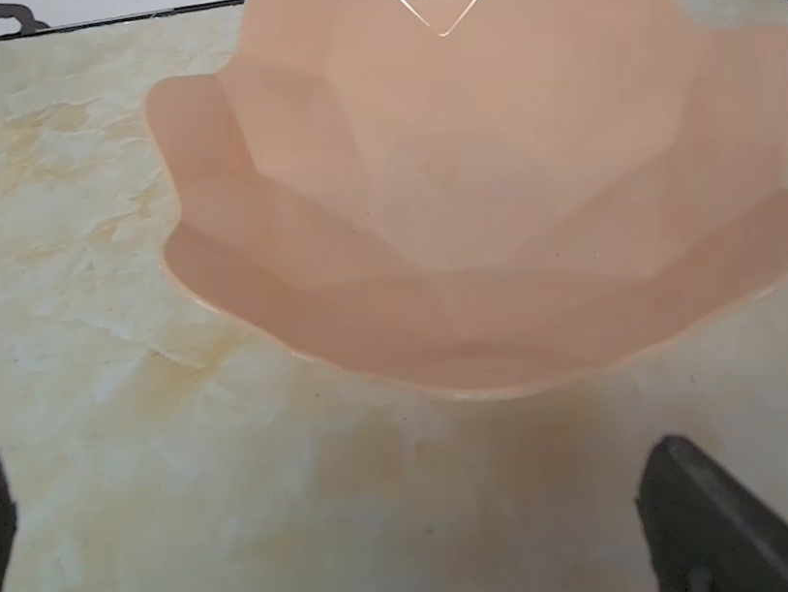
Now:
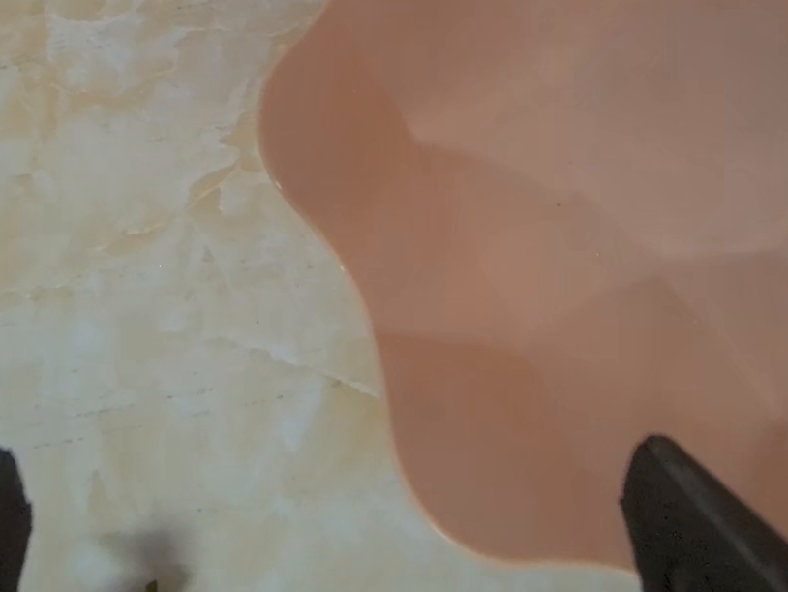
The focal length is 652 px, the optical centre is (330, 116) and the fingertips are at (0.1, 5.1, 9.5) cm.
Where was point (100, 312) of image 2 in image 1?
out of view
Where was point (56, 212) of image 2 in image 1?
out of view
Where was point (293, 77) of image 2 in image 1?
[176, 92]
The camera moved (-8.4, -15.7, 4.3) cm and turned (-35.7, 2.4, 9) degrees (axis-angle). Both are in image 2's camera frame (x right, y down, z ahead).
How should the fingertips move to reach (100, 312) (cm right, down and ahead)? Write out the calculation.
In image 1: out of view, so can't triangulate
Estimated depth: about 25.1 cm
Right of the camera: about -8.9 cm
Down from the camera: about 7.1 cm
Offset = (right, down, depth) - fingertips = (-8.9, 7.1, 25.1) - (0.1, 5.1, 9.5) = (-9.0, 2.0, 15.6) cm
Between the fingers? no
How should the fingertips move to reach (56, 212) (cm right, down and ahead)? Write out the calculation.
In image 1: out of view, so can't triangulate
Estimated depth: about 26.6 cm
Right of the camera: about -11.2 cm
Down from the camera: about 3.7 cm
Offset = (right, down, depth) - fingertips = (-11.2, 3.7, 26.6) - (0.1, 5.1, 9.5) = (-11.3, -1.4, 17.1) cm
Between the fingers? no
